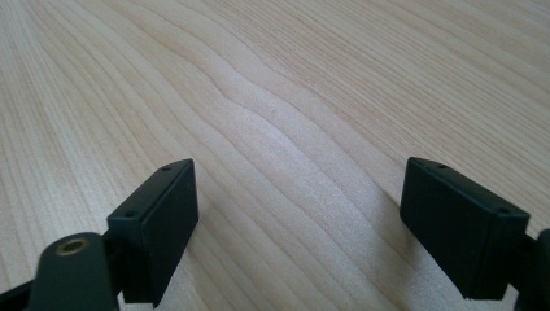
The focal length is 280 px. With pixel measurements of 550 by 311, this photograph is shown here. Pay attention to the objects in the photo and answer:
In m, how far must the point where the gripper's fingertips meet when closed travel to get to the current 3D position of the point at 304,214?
0.02

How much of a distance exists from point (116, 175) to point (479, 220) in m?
0.12

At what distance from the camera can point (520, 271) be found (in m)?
0.06

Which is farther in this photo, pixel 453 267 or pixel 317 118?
pixel 317 118

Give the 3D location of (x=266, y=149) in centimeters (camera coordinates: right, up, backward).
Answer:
(-0.3, 0.2, -11.7)

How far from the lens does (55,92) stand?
0.433 ft

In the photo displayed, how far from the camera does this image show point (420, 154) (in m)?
0.12

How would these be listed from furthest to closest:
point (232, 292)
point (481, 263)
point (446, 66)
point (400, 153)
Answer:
point (446, 66), point (400, 153), point (232, 292), point (481, 263)

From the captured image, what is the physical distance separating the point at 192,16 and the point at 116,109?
0.07m

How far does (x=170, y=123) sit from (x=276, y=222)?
2.51 inches

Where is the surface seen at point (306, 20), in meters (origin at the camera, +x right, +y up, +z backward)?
(0.018, 0.076, -0.159)

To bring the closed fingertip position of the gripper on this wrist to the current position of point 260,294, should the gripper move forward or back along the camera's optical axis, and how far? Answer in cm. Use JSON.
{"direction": "back", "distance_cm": 2.1}

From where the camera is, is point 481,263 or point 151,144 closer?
point 481,263

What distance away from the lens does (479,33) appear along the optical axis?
15.4 cm

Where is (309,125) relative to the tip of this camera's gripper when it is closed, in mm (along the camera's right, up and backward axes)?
(6, 20, -11)

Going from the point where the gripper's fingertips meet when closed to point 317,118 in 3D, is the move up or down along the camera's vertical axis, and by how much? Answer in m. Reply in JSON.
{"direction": "up", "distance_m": 0.023}

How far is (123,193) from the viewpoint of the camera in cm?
10.8

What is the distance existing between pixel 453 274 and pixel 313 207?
4.8 cm

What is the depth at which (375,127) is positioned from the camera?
12.3 cm

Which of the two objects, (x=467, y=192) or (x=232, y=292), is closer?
(x=467, y=192)

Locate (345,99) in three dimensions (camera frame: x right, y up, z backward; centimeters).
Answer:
(3.3, 2.6, -13.1)

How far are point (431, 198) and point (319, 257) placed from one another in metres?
0.04

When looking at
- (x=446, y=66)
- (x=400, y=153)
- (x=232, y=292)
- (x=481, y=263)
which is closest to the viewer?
(x=481, y=263)

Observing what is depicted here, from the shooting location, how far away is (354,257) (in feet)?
0.32

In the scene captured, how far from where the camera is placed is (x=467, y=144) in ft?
0.39

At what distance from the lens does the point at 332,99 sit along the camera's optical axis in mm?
131

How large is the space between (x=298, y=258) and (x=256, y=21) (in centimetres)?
12.8
